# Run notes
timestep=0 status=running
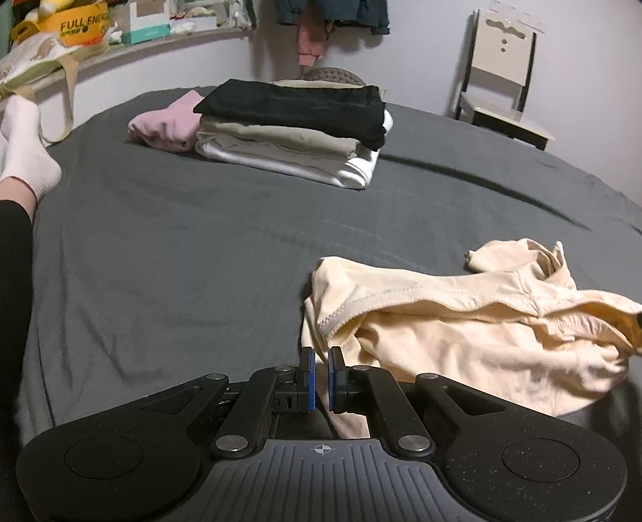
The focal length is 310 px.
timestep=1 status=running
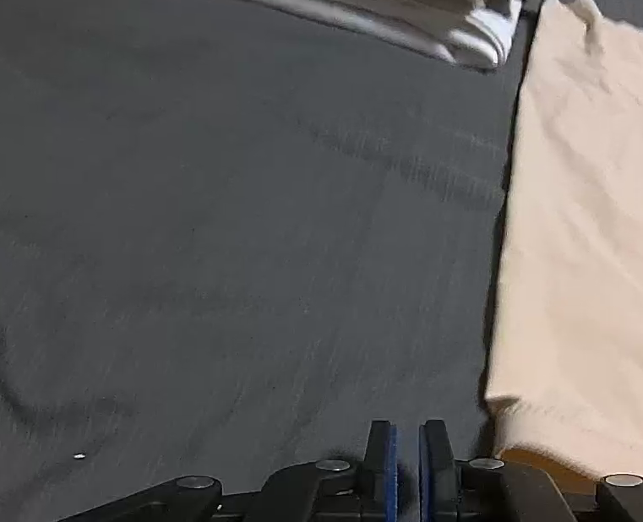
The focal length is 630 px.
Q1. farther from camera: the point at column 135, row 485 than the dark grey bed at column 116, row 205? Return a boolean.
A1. false

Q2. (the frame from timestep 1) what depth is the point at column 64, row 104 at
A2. 0.268 meters

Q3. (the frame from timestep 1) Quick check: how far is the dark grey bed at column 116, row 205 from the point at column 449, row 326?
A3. 0.129 meters

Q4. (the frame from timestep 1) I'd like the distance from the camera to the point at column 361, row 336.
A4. 0.200 meters

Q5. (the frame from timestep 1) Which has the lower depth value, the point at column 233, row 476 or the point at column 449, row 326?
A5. the point at column 233, row 476

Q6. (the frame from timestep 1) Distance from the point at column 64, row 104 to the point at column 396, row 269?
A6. 0.170 meters

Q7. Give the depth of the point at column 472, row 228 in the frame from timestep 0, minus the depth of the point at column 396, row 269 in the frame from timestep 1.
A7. 0.066 meters

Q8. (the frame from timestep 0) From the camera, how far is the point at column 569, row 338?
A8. 0.167 meters

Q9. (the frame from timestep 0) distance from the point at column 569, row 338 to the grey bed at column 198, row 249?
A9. 0.297 meters

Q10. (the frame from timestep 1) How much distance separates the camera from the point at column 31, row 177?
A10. 0.235 meters

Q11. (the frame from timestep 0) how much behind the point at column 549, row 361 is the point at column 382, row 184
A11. 0.183 meters

